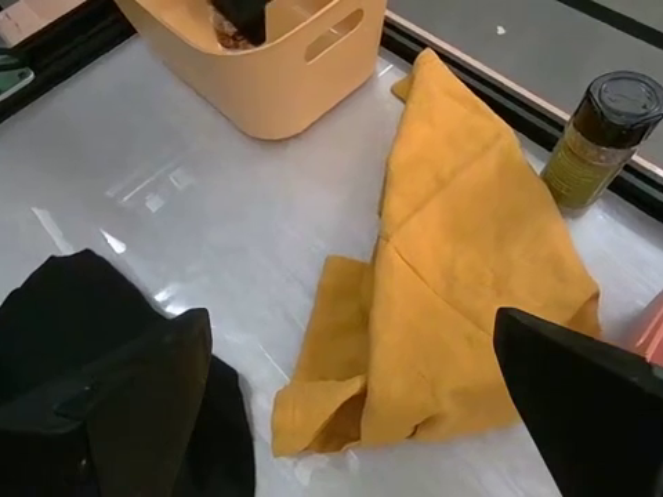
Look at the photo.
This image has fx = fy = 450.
| measured distance the spot at column 460, row 471 to the yellow cloth at column 445, row 278 (mm) | 123 |
| less depth (the spot at column 426, row 191 vs the spot at column 392, row 439) | spot at column 392, row 439 |
| how much farther the spot at column 287, row 217 is than the spot at column 333, row 413 (mm) | 107 |
| measured depth of the dark-lidded jar at column 604, row 138 (mm) | 276 |
| estimated depth of the yellow cloth at column 445, row 278 (mm) | 297 |
